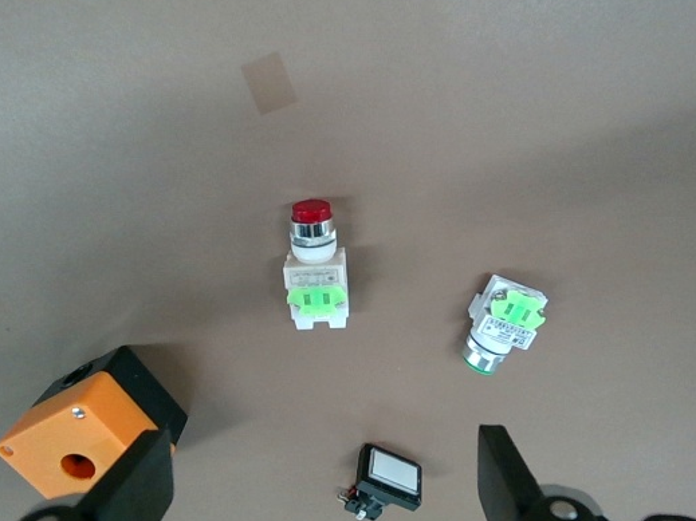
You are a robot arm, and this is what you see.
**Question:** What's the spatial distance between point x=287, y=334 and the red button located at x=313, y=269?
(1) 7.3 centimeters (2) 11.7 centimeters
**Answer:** (1)

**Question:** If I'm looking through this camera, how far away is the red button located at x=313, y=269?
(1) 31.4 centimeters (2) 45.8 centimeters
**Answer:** (1)

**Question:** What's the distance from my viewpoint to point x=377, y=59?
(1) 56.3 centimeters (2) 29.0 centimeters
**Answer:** (2)

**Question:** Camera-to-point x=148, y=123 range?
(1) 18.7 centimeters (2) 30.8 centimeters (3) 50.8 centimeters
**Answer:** (2)

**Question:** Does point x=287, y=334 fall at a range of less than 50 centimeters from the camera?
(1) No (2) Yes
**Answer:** (2)

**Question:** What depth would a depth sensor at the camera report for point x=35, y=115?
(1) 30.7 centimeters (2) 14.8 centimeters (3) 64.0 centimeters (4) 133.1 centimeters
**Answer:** (1)

